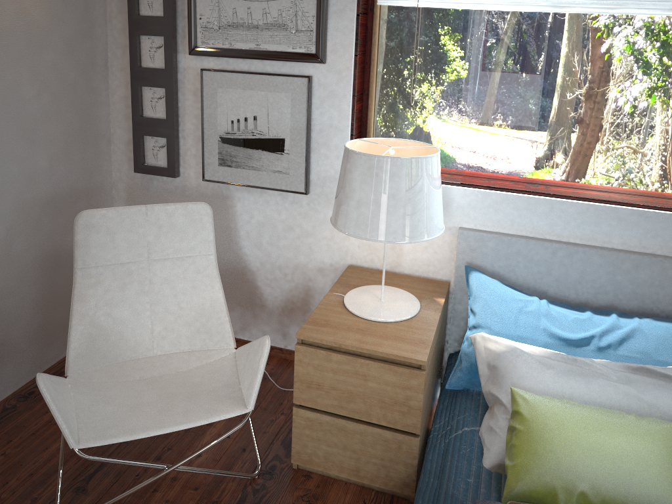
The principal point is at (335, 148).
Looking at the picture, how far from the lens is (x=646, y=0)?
6.65 ft

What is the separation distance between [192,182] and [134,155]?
12.0 inches

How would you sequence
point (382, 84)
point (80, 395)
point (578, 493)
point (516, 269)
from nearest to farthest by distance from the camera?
point (578, 493), point (80, 395), point (516, 269), point (382, 84)

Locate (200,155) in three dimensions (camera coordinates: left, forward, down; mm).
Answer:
(612, 2586, 32)

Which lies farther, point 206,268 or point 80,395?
point 206,268

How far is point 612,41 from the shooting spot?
212cm

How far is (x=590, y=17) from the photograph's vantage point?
2.13 metres

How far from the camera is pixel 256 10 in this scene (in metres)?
2.35

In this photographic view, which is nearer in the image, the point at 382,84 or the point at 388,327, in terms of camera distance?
the point at 388,327

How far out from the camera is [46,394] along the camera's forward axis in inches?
63.6

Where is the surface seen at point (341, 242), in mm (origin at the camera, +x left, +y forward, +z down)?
(-24, 2449, 404)

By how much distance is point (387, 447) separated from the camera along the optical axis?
183 centimetres

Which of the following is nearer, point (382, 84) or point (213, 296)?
point (213, 296)

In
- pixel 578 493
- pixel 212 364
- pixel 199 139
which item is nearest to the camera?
pixel 578 493

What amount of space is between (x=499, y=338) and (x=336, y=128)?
39.8 inches

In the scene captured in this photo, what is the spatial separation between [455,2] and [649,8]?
2.24 ft

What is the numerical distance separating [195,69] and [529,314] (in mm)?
1669

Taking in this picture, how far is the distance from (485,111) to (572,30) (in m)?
0.44

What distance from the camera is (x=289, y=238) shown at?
2.52 meters

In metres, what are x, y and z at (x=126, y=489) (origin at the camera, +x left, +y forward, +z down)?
(0.68, 1.86, 1.11)

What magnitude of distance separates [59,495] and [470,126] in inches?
74.7

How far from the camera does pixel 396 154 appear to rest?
2.16 metres

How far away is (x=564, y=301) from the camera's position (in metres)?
2.17
